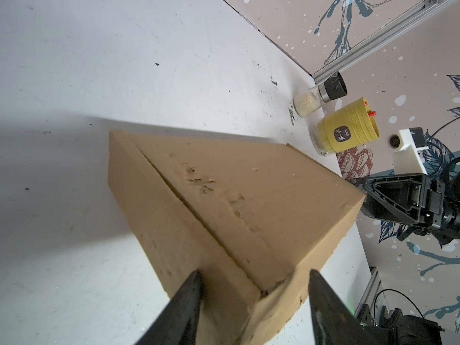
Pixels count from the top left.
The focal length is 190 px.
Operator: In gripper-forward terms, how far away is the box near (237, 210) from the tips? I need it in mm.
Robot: 35 millimeters.
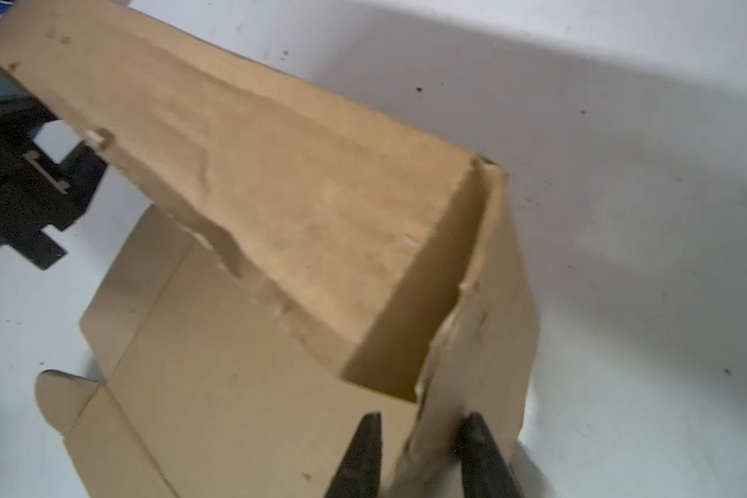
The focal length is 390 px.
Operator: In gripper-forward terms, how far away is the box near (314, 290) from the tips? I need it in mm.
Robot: 7 millimeters.
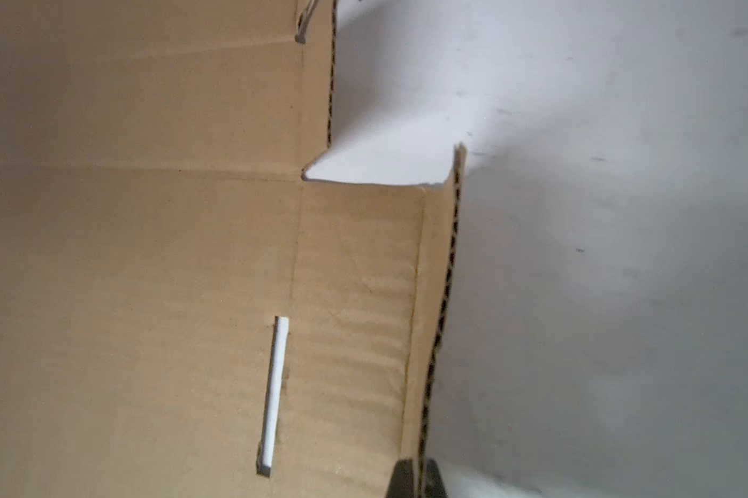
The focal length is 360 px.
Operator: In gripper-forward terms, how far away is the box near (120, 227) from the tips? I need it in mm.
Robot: 95 millimeters.
